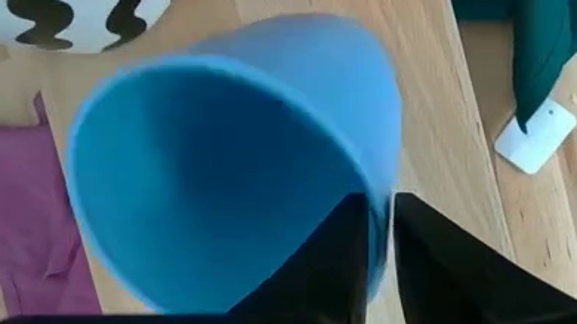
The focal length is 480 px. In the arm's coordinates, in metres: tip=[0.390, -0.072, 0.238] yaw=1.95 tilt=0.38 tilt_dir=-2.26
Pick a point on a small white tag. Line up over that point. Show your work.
Small white tag: at (525, 150)
Spot straight below the gripper: (407, 168)
Error right in the picture ~ 0.074 m
Error up in the picture ~ 0.000 m
Picture right, in the arm's axes = (cos(yaw), sin(yaw)) = (cos(1.95), sin(1.95)) = (-0.370, 0.929)
Picture up, in the arm's axes = (-sin(yaw), cos(yaw)) = (-0.929, -0.370)
Move = error right * picture right + error up * picture up = 0.074 * (-0.370, 0.929) + 0.000 * (-0.929, -0.370) = (-0.027, 0.069) m
New position = tip + move = (0.390, -0.072) + (-0.027, 0.069) = (0.363, -0.003) m
Length of the move = sqrt((-0.027)**2 + 0.069**2) = 0.074 m
Lined up before moving (within 0.02 m)? 0.074 >= 0.02, so no
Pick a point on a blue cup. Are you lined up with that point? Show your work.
Blue cup: at (179, 142)
Spot straight below the gripper: (407, 168)
Error right in the picture ~ -0.060 m
Error up in the picture ~ 0.014 m
Picture right, in the arm's axes = (cos(yaw), sin(yaw)) = (cos(1.95), sin(1.95)) = (-0.370, 0.929)
Picture up, in the arm's axes = (-sin(yaw), cos(yaw)) = (-0.929, -0.370)
Move = error right * picture right + error up * picture up = -0.060 * (-0.370, 0.929) + 0.014 * (-0.929, -0.370) = (0.009, -0.061) m
New position = tip + move = (0.390, -0.072) + (0.009, -0.061) = (0.399, -0.133) m
Length of the move = sqrt(0.009**2 + (-0.061)**2) = 0.062 m
Lined up (within 0.02 m)? 0.062 >= 0.02, so no
